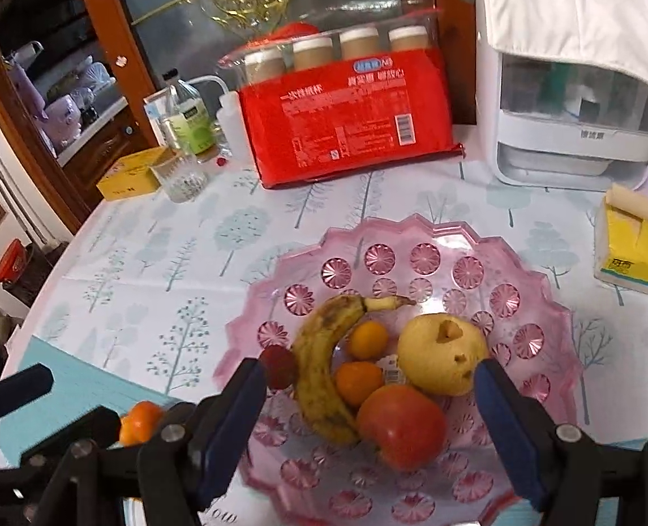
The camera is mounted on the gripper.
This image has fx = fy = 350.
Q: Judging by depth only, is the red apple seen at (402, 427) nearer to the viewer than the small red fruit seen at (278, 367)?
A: Yes
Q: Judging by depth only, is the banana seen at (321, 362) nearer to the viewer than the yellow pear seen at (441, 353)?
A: No
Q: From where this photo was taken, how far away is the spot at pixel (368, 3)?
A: 45.2 cm
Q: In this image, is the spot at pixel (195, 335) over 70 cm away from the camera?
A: No
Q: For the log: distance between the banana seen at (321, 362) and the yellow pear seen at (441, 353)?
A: 9.4 cm
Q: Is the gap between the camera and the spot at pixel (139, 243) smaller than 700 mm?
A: Yes
